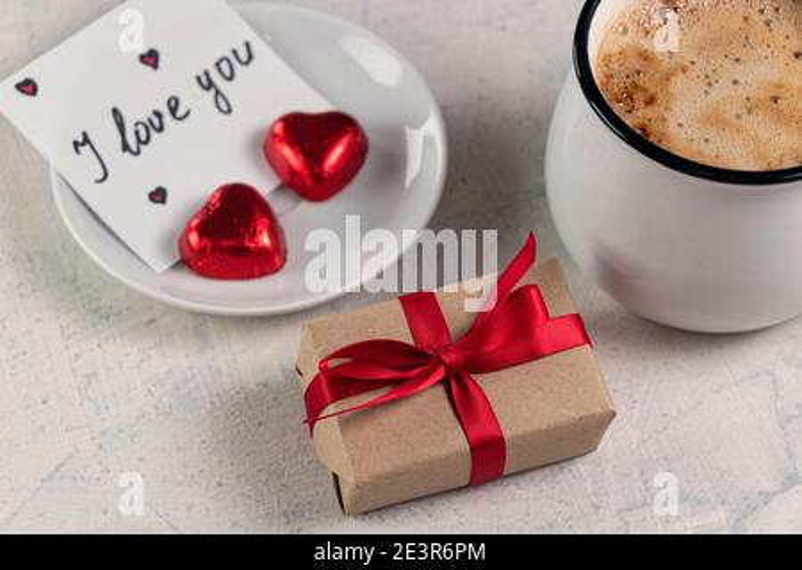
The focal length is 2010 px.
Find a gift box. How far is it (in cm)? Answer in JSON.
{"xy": [451, 389], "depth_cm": 57.2}
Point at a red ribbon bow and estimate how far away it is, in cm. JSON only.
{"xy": [451, 360], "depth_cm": 57.2}
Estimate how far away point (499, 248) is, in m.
0.635
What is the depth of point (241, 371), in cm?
61.2
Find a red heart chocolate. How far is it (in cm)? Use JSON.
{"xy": [234, 236], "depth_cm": 61.1}
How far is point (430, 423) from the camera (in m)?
0.567
